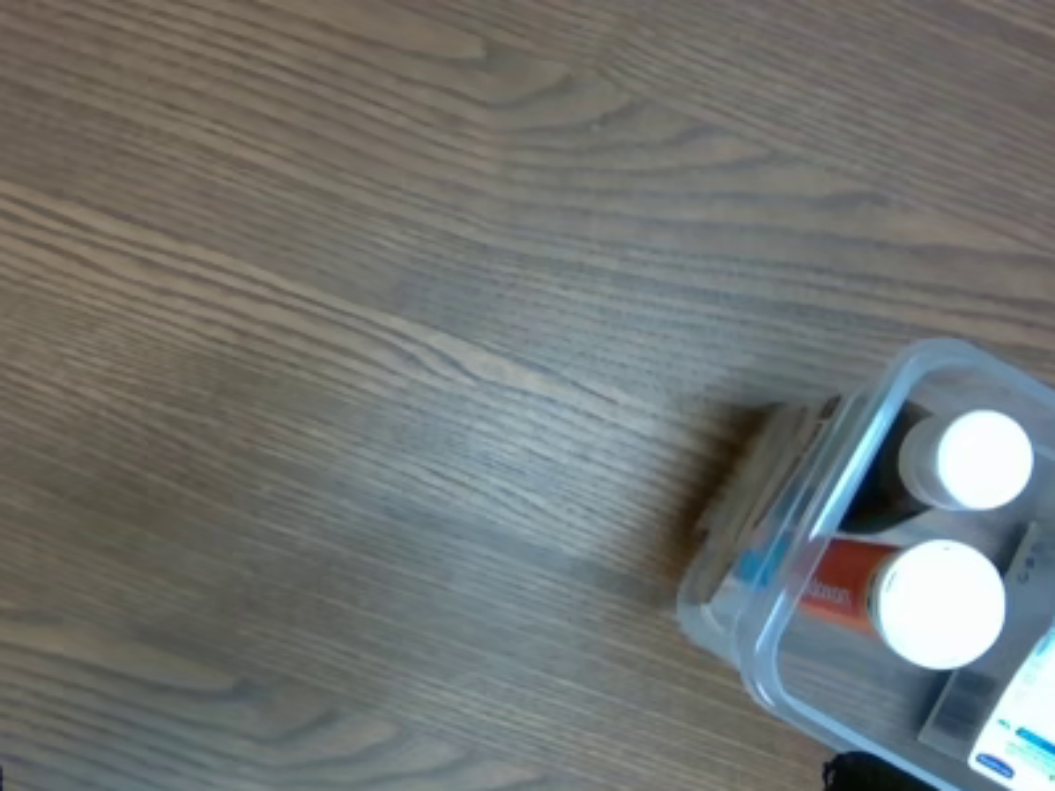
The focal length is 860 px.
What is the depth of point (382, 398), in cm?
35.5
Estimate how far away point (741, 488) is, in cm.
35.6
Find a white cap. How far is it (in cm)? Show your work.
Pixel: (939, 593)
Endpoints: (881, 634), (999, 575)
Span in the image = √((999 − 881)² + (634 − 575)²) = 132 px
True span ≈ 3.5 cm
Distance = focal length × true span ÷ span in the image = 860 × 3.5 ÷ 132 = 22.8 cm
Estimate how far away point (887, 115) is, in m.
0.37
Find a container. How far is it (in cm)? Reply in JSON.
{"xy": [828, 678], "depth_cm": 36.8}
